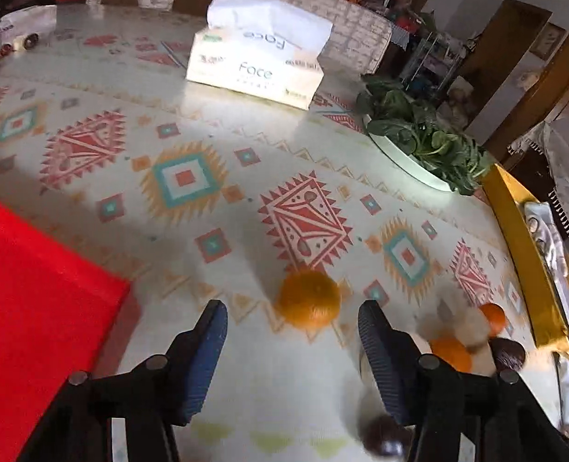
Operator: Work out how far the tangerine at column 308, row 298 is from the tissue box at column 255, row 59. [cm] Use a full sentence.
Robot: The distance of the tangerine at column 308, row 298 from the tissue box at column 255, row 59 is about 23.0 cm.
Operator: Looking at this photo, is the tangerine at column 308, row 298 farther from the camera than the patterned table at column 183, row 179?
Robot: no
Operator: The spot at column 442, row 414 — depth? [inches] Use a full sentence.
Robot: In this image, the depth of the spot at column 442, row 414 is roughly 1.9 in.
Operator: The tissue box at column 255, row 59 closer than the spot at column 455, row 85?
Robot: yes
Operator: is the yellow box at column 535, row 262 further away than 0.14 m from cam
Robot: yes
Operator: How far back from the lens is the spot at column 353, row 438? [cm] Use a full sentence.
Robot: Along the camera's viewing axis, the spot at column 353, row 438 is 12.2 cm out.
